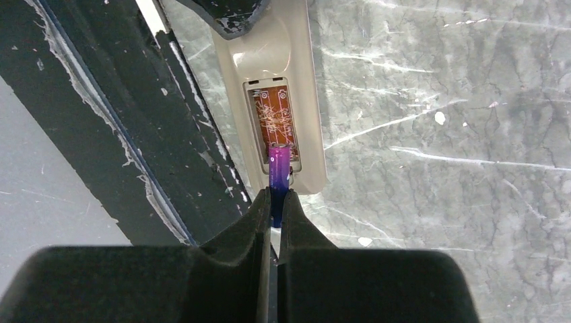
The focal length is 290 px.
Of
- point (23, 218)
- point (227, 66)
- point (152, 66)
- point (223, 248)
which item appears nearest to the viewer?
point (223, 248)

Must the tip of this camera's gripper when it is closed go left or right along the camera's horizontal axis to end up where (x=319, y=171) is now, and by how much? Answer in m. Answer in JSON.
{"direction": "right", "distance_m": 0.023}

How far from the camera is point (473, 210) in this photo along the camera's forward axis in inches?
7.88

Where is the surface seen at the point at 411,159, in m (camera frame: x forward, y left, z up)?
(0.186, -0.077, 0.001)

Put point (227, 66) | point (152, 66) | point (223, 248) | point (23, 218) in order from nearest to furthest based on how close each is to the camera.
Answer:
point (223, 248), point (227, 66), point (152, 66), point (23, 218)

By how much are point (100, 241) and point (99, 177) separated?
2.85 inches

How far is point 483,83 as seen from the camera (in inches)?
6.26

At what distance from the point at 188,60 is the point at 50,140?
0.122 m

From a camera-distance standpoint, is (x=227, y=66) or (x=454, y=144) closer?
(x=227, y=66)

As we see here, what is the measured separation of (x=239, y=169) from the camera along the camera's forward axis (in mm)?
204

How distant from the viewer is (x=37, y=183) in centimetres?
22.5

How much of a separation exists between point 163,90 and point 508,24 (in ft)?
0.633

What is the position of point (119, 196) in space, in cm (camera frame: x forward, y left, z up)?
(22.0, 13.0, -2.7)

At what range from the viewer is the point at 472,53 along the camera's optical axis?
15.3cm

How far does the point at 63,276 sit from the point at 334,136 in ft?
0.538

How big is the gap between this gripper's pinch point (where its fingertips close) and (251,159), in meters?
0.041

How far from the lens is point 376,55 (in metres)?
0.158

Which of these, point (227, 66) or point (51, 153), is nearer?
point (227, 66)

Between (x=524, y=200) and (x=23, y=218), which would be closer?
(x=524, y=200)

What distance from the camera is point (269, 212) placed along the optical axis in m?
0.111

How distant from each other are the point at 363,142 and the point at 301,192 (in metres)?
0.050

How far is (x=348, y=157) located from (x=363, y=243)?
0.254 feet

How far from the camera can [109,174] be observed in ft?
0.692

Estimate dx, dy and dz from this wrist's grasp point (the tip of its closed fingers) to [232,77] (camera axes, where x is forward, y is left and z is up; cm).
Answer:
(0.7, 2.5, 6.3)

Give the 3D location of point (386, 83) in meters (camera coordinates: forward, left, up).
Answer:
(0.165, -0.054, 0.043)

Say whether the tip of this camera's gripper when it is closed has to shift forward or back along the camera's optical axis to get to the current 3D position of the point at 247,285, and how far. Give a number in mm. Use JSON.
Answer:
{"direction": "back", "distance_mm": 100}

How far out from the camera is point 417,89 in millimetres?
165
